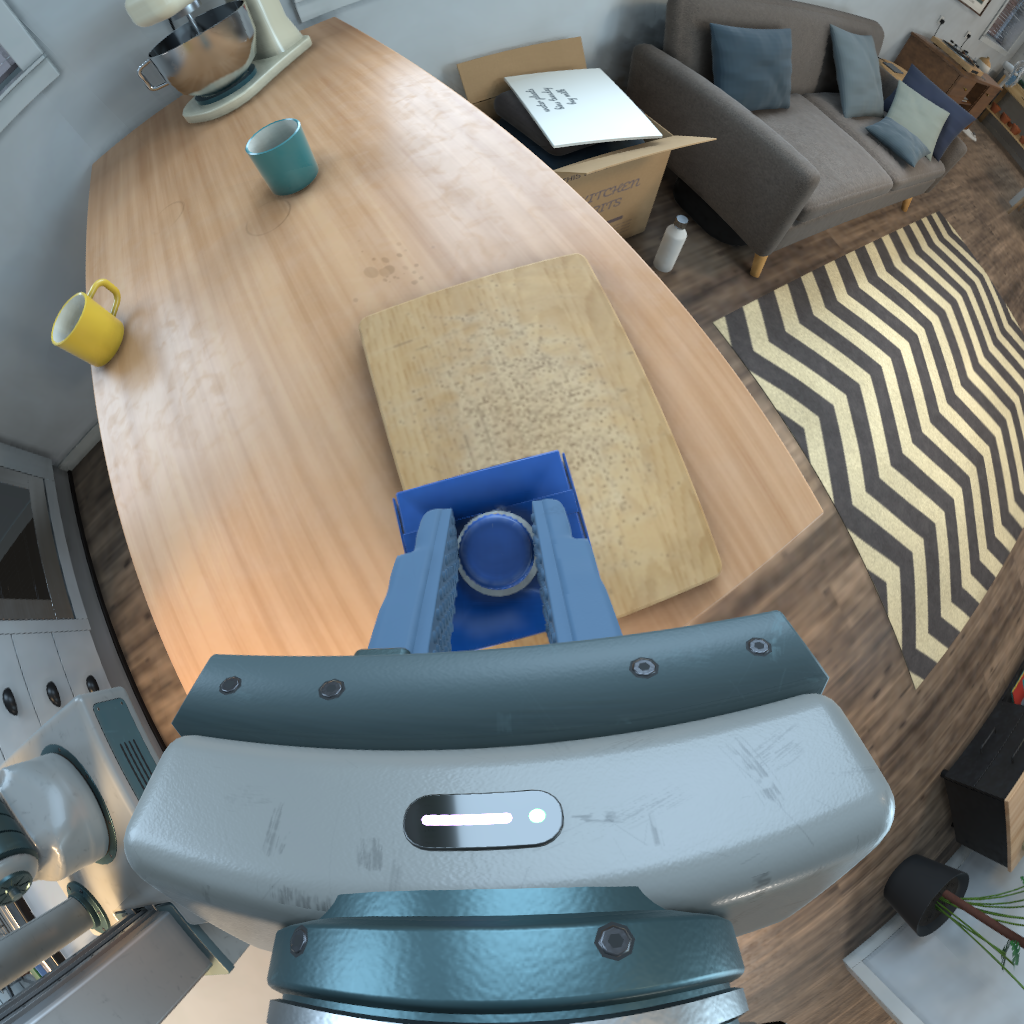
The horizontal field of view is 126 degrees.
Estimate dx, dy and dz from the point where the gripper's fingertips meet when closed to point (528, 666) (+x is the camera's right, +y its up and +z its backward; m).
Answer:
(0.009, -0.019, 0.092)

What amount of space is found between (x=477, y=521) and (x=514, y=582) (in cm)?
2.4

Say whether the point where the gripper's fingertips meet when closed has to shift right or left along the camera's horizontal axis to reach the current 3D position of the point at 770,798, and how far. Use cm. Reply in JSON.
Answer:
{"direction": "right", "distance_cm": 3.8}

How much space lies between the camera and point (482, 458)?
409 millimetres

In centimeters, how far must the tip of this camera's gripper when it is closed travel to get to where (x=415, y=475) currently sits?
25.9

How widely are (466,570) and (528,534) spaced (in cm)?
2.5

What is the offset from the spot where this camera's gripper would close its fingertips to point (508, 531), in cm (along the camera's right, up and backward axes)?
(0.5, -0.1, 0.4)

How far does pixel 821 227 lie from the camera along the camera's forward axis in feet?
4.088

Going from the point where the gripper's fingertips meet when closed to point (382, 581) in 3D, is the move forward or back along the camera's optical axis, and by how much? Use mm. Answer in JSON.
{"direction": "forward", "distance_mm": 252}

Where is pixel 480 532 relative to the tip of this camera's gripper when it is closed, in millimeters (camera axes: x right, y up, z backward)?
(-5, -1, 4)

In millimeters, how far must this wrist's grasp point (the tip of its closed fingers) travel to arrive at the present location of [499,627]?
38

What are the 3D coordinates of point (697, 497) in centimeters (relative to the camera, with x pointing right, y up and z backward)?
(16.9, 1.3, -40.1)

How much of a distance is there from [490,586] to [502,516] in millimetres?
24

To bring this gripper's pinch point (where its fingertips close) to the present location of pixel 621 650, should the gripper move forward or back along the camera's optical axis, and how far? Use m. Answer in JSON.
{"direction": "back", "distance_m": 0.091}

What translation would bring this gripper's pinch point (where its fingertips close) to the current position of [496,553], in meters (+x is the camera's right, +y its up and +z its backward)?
(0.001, -0.008, 0.005)

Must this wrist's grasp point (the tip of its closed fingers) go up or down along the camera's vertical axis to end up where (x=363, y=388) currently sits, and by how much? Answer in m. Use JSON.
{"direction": "up", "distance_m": 0.131}

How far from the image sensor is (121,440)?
444mm

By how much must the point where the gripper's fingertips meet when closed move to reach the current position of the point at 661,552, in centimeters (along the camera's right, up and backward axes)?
(13.7, -2.9, -23.0)

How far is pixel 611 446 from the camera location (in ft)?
1.340

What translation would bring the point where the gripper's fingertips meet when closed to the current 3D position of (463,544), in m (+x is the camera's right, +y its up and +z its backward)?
(-0.010, -0.005, 0.005)
